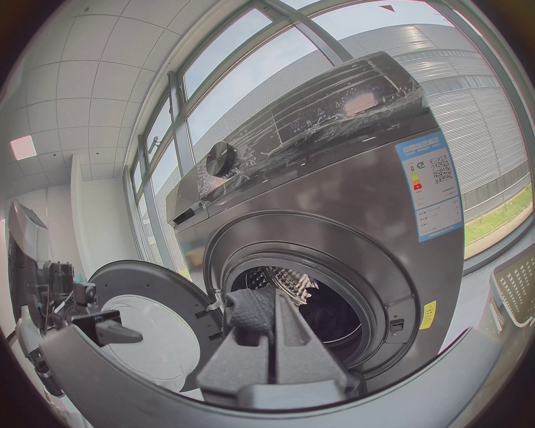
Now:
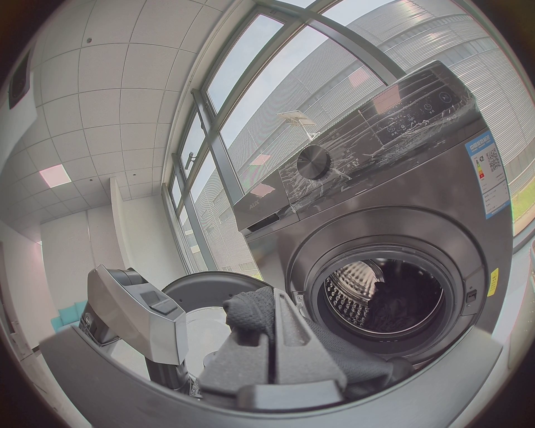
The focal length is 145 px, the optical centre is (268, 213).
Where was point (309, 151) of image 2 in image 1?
[217, 147]
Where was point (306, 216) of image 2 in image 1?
[213, 214]
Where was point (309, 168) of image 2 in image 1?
[215, 164]
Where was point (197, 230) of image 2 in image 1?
[154, 219]
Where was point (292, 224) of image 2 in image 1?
[203, 220]
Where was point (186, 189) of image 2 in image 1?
[148, 174]
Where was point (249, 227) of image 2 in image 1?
[174, 220]
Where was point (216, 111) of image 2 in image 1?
[187, 97]
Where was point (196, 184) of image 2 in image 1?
[157, 170]
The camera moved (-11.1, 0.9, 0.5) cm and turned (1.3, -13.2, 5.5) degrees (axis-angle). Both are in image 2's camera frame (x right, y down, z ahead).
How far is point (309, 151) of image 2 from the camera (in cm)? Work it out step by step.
Match in image 1: (217, 147)
Lens distortion: too large to triangulate
Depth by eye ≈ 23.1 cm
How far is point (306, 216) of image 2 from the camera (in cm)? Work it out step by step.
Match in image 1: (213, 214)
Lens distortion: small
Corrected for the turn = (213, 214) rotated by (-1.3, 13.2, -5.5) degrees = (249, 221)
Disparity in x = 249 - 306 = -57 px
Pixels from centre = 249 - 268 = -19 px
Depth = (focal length * move right - pixels from centre * move ahead) / disparity = (145 * (-11.1) - (-19) * 0.5) / (-57) = (-1609.5 - (-9.5)) / (-57) = -1600 / (-57) = 28.1 cm
